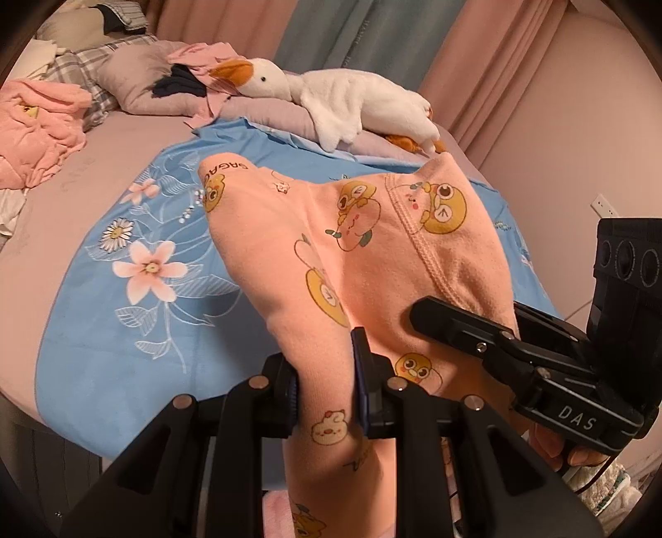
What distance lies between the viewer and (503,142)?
1.282m

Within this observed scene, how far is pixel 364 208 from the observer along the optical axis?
13.7cm

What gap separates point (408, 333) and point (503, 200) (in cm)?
104.3

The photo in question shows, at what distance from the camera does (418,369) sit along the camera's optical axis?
115 millimetres

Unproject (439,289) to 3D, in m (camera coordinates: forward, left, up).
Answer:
(0.110, -0.050, -0.008)

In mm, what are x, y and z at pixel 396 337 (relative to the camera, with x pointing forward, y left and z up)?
(119, -31, -32)

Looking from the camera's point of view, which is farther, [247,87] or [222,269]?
[247,87]

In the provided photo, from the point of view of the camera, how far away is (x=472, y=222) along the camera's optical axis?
10.5 cm

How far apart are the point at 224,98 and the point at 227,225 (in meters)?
0.707

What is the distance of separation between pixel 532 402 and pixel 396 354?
0.233 ft

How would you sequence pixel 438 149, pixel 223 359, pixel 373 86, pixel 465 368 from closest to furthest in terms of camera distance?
pixel 465 368
pixel 223 359
pixel 373 86
pixel 438 149

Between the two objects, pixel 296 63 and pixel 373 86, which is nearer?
pixel 373 86

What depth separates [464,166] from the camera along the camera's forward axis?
95.9 centimetres

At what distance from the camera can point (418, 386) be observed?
7.4 cm

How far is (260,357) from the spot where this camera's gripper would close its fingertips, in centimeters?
16.5

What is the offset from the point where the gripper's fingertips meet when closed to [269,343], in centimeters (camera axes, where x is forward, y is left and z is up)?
(14.7, 7.2, -4.8)

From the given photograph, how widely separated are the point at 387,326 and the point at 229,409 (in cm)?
8.3

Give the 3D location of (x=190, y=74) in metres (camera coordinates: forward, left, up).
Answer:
(0.489, 0.418, 0.578)

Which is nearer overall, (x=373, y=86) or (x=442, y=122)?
(x=373, y=86)

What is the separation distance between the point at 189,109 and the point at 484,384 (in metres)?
0.837

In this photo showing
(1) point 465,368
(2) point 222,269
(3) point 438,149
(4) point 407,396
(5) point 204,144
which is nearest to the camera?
(4) point 407,396

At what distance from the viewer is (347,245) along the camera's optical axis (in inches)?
5.39

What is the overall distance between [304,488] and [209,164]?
0.561 ft

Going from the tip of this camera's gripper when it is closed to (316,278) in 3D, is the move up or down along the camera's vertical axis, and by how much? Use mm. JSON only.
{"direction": "up", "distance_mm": 32}

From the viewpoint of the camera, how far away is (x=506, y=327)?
91 mm

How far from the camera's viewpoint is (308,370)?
83mm

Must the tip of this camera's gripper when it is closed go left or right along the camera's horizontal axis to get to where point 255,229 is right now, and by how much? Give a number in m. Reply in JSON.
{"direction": "left", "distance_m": 0.033}
